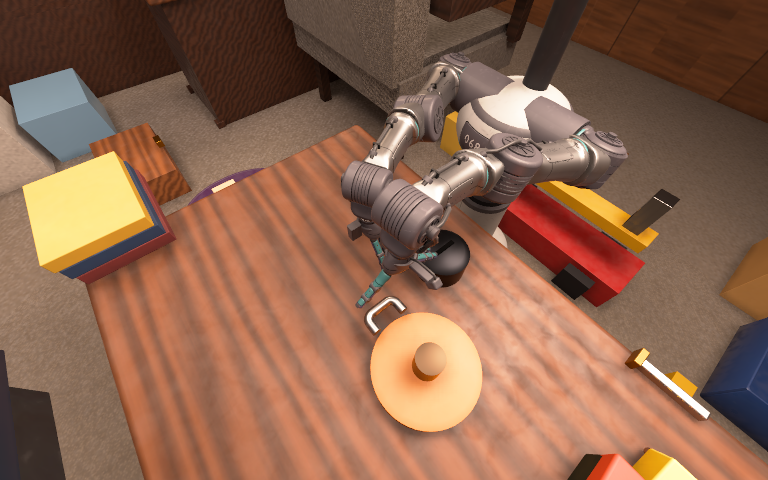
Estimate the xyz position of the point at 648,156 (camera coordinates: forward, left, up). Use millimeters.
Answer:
(1853, -1602, 506)

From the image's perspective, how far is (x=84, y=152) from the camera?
71.52 inches

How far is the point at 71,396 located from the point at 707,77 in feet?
12.97

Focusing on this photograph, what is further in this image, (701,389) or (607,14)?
(607,14)

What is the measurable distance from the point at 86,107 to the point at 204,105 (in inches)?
24.10

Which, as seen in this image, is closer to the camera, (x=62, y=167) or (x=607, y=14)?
(x=62, y=167)

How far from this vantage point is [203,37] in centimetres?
160.8

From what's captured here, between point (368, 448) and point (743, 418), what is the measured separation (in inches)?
56.31

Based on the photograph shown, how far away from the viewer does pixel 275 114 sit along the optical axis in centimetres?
205.3

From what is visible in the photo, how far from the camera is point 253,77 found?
6.231 ft

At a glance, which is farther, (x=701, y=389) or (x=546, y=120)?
(x=701, y=389)

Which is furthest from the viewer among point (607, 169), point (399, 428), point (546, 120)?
point (546, 120)

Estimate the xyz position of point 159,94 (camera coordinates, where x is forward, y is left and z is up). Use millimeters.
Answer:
(2169, 1592, 1032)

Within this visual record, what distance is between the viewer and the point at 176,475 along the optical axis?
1.340 ft

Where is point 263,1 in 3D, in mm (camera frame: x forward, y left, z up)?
(1672, 658, 1303)

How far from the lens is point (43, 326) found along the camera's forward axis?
4.124ft

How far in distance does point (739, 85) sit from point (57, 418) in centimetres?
402.6

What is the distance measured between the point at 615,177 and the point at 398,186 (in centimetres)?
195.9

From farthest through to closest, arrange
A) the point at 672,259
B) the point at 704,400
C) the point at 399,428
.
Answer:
the point at 672,259
the point at 704,400
the point at 399,428

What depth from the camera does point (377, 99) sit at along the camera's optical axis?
151.2cm

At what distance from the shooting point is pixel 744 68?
2.00m

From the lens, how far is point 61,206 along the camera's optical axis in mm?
552

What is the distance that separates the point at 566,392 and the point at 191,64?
2130 millimetres
